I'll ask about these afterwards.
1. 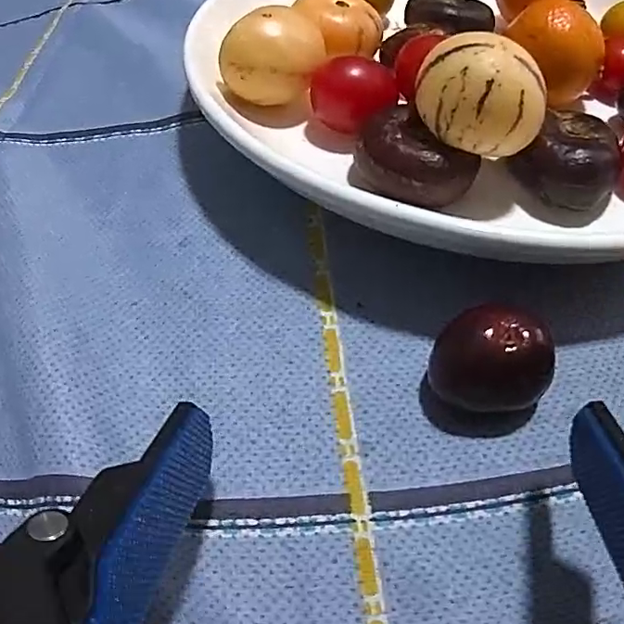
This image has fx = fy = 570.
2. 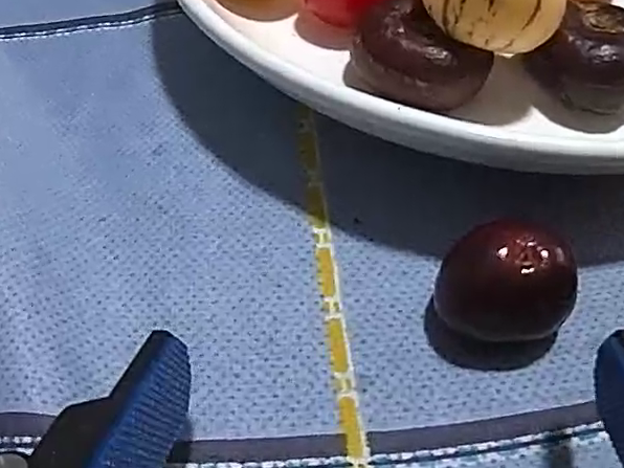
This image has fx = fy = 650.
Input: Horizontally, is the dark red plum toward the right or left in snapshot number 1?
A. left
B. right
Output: B.
